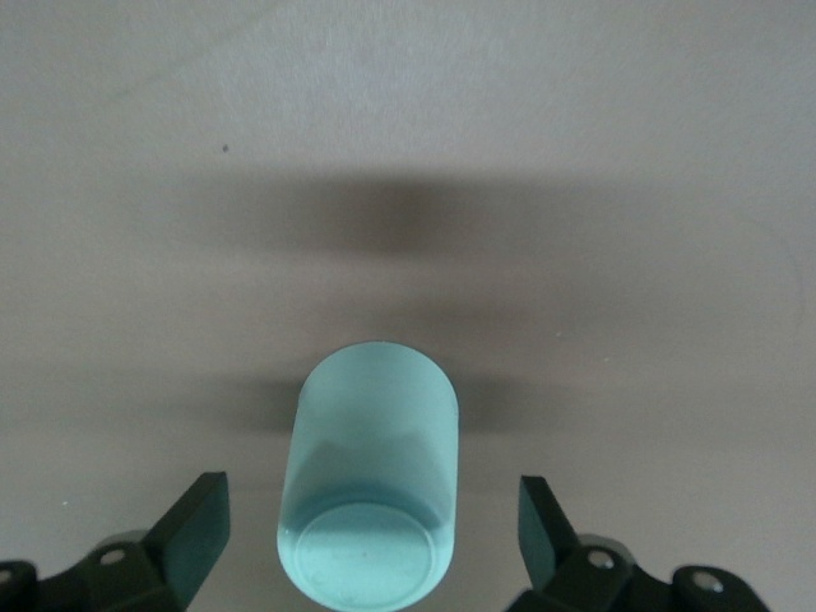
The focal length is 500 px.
- Please report the distance between the lens and the mint cup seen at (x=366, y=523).
- 14.2 centimeters
- How far apart sideways are the gripper tips and the mint cup, and in what direction?
- left 0.2 centimeters
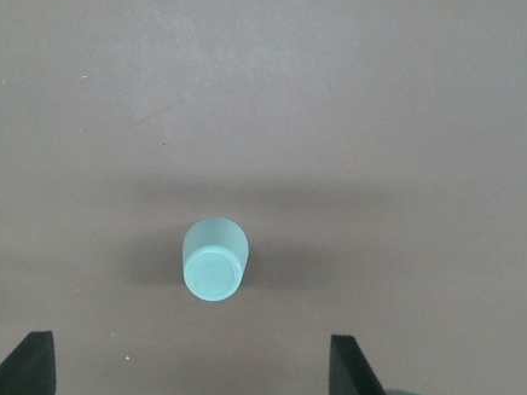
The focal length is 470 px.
- Please report the distance between the lens and the mint cup.
- 44.4 centimeters
- How far apart sideways are the gripper tips and the mint cup, and in what direction?
- right 0.2 centimeters
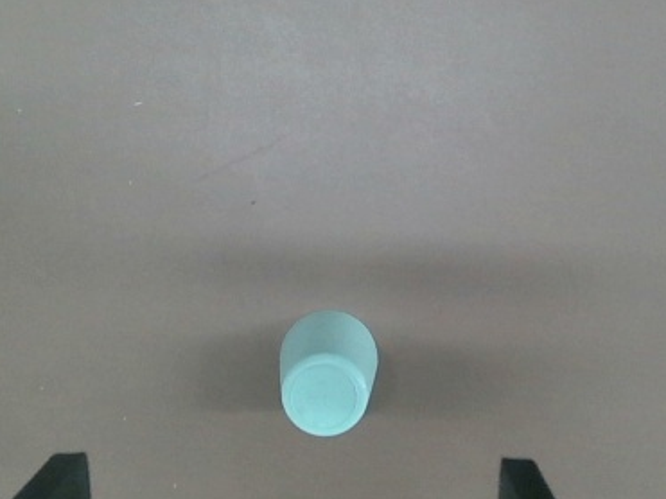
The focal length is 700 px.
- Please report the distance between the lens and the mint cup.
- 44.7 centimeters
- How far apart sideways are the gripper tips and the mint cup, and in what direction?
- right 0.2 centimeters
